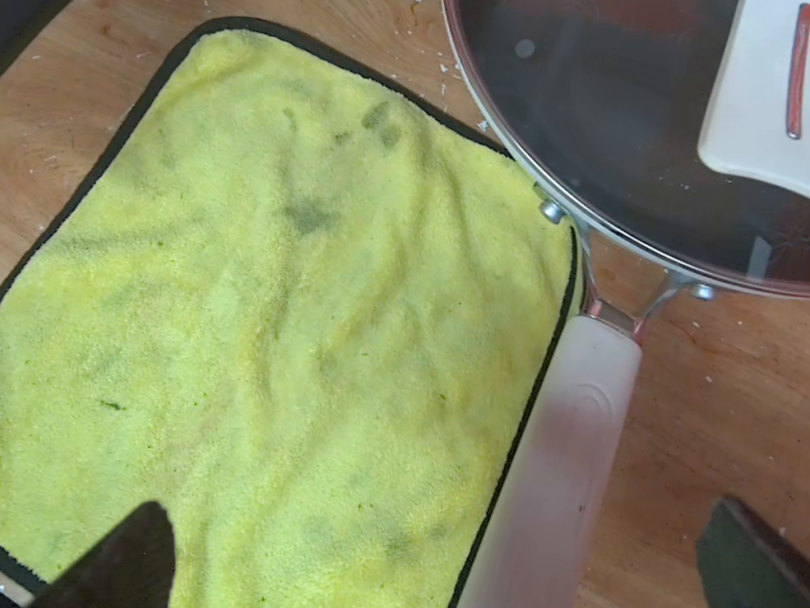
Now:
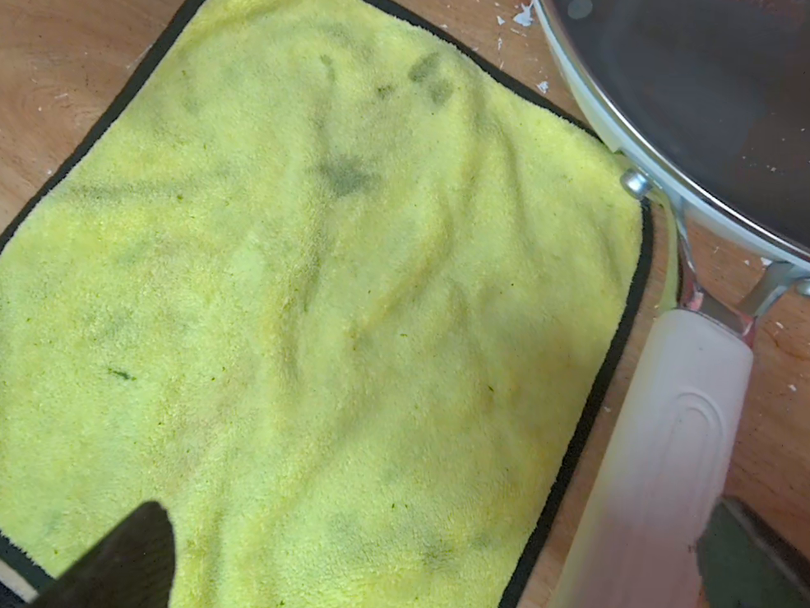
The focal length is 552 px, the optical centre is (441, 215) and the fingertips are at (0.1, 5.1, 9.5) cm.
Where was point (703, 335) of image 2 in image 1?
[598, 336]
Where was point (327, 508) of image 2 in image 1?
[301, 512]
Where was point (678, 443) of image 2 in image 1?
[574, 428]
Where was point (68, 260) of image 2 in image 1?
[61, 306]
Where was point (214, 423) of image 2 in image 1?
[197, 443]
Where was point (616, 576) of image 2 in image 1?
[518, 549]
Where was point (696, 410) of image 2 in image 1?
[590, 398]
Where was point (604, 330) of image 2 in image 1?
[542, 338]
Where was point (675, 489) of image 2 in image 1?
[572, 469]
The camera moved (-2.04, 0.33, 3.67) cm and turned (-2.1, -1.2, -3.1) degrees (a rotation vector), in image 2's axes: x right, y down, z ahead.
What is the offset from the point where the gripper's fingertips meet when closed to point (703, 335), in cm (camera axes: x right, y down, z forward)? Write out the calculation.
Same point in image 1: (598, 336)
Lens distortion: small
Without the rotation = (598, 336) rotated by (2.1, 1.2, 3.1) degrees = (603, 324)
Parallax in x = 603 - 703 = -100 px
Pixels from centre = 603 - 441 = 162 px
Depth = (focal length * move right - pixels from centre * move ahead) / parallax = (552 * (-2.04) - 162 * 3.67) / (-100) = (-1126.08 - 594.54) / (-100) = -1720.62 / (-100) = 17.2 cm
Right of the camera ~ 8.2 cm
Down from the camera ~ 3.5 cm
From the fingertips = (right, down, depth) - fingertips = (8.2, 3.5, 17.2) - (0.1, 5.1, 9.5) = (8.1, -1.6, 7.7) cm
Between the fingers? no
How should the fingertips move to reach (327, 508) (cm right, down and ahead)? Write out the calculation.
Same point in image 1: (301, 512)
Lens distortion: small, but non-square pixels can throw off triangulation
Estimated depth ~ 23.7 cm
Right of the camera ~ -4.9 cm
Down from the camera ~ 11.8 cm
From the fingertips = (right, down, depth) - fingertips = (-4.9, 11.8, 23.7) - (0.1, 5.1, 9.5) = (-5.0, 6.7, 14.2) cm
Between the fingers? no
